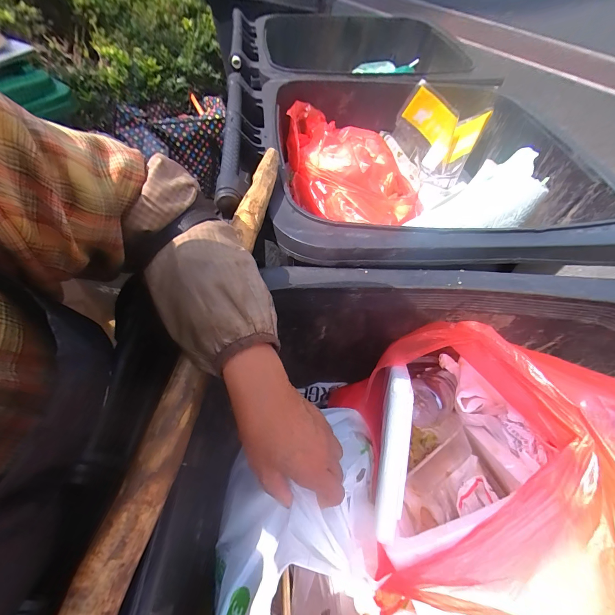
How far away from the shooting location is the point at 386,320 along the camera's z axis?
0.442m

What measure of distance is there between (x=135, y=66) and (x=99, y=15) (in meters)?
0.426

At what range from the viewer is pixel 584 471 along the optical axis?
240 millimetres

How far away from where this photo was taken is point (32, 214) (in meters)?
0.201

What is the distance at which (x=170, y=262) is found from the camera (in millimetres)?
257

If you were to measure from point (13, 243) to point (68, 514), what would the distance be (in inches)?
7.85

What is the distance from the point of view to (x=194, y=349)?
0.838 feet

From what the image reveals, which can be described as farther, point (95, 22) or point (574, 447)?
point (95, 22)

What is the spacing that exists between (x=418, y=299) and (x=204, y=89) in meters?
1.790

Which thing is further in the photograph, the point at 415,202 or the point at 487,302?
the point at 415,202

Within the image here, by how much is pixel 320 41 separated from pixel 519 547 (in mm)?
1165

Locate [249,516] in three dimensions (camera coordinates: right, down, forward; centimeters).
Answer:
(-5.8, 20.6, 29.8)

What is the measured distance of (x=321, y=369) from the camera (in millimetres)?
555

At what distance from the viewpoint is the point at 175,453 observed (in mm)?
237

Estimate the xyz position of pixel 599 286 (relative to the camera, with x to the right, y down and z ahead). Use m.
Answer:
(0.366, -0.026, 0.379)

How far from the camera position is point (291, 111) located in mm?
616

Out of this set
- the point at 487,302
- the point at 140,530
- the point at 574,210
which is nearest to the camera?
the point at 140,530

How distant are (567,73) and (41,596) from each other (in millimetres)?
1868

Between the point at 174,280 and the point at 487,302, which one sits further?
the point at 487,302

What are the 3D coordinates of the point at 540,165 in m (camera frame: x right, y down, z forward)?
(0.493, -0.300, 0.637)

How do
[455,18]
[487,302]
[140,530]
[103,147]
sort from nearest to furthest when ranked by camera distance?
1. [140,530]
2. [103,147]
3. [487,302]
4. [455,18]

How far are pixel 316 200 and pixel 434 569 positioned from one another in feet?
1.846

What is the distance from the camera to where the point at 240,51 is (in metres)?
0.686
